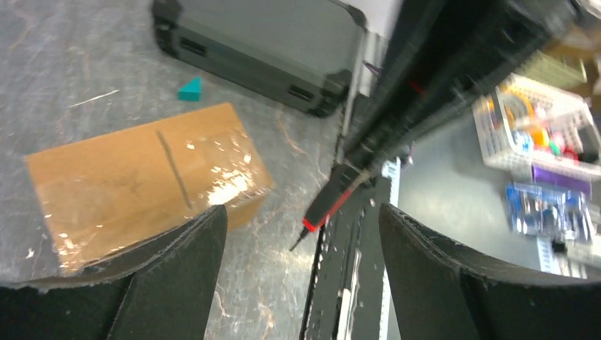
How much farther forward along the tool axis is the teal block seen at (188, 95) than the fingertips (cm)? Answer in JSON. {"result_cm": 33.0}
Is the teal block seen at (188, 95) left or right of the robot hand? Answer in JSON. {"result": "left"}
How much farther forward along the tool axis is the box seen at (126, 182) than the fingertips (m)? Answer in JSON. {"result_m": 0.091}
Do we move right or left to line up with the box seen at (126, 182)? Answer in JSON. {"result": "left"}
